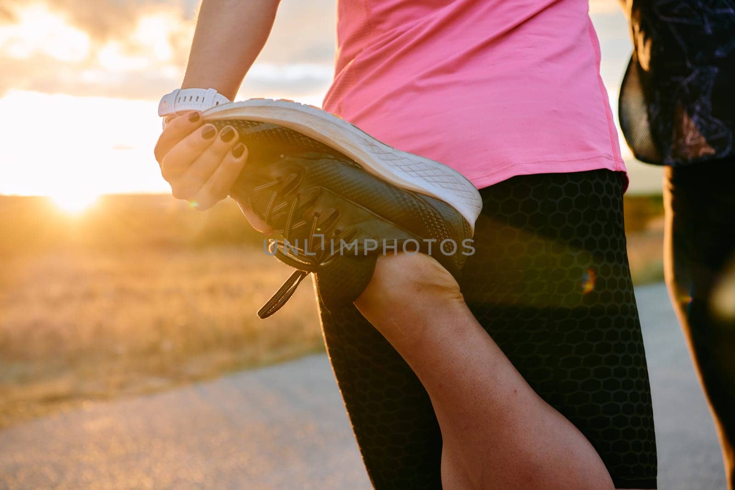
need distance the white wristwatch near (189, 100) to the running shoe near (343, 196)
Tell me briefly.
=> The distance from the white wristwatch near (189, 100) to the running shoe near (343, 196) is 16.1 centimeters.
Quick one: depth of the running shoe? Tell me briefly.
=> From the lens, the running shoe is about 72.2 centimeters away.
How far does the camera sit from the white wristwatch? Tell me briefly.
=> The range from the camera to the white wristwatch is 75.2 centimeters.
